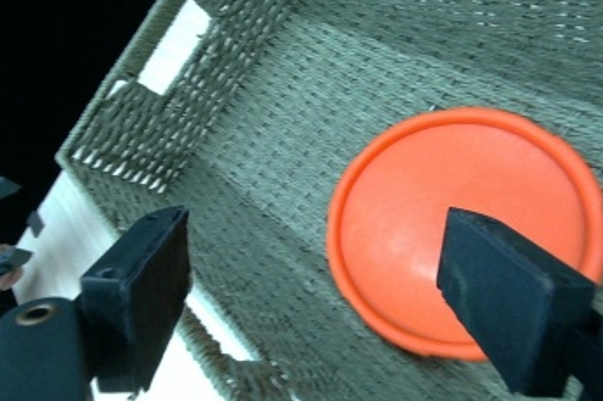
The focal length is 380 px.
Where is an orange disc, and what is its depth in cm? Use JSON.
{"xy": [467, 158], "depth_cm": 23.1}
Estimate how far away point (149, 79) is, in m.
0.493
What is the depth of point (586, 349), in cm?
6.2
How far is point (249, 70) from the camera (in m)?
0.377
